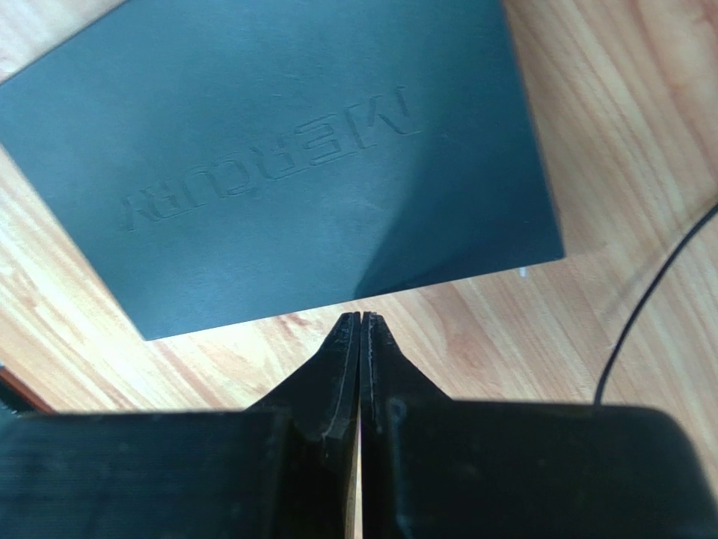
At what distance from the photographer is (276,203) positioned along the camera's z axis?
0.467ft

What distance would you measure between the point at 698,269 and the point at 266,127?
0.433 ft

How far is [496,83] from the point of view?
0.366ft

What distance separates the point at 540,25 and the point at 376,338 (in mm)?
88

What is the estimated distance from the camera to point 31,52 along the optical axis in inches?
6.46

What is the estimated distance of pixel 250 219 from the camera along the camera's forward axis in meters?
0.15

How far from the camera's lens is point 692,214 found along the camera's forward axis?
0.13 m

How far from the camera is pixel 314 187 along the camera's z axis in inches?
5.35

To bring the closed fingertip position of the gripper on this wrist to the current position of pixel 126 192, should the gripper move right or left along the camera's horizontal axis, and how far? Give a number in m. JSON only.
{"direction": "left", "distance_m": 0.076}

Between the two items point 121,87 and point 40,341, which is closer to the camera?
point 121,87

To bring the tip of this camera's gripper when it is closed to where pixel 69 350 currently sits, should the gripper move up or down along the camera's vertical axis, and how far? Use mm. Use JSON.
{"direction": "down", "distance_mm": 27}

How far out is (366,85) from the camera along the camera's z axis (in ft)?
0.39

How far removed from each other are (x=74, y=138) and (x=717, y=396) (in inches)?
9.06

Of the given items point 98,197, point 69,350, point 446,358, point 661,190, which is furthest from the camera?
point 69,350

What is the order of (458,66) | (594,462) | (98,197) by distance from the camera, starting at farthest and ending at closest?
(98,197) > (458,66) > (594,462)

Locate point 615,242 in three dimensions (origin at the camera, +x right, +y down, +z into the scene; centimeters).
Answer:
(7.7, -0.8, 14.4)

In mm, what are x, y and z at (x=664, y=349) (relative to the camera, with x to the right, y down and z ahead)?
(101, 27, 159)

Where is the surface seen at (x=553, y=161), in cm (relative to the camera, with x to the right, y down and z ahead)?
(5.5, -3.1, 13.6)

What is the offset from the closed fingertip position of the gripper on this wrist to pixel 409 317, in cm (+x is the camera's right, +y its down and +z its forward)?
(1.9, 0.1, 3.2)

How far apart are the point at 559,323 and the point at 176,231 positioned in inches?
5.22

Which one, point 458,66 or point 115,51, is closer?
point 458,66

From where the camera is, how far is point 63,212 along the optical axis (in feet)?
0.56

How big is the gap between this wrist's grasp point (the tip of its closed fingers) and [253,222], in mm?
45

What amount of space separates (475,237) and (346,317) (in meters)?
0.04

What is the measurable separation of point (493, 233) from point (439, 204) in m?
0.02

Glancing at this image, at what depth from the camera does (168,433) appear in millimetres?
33
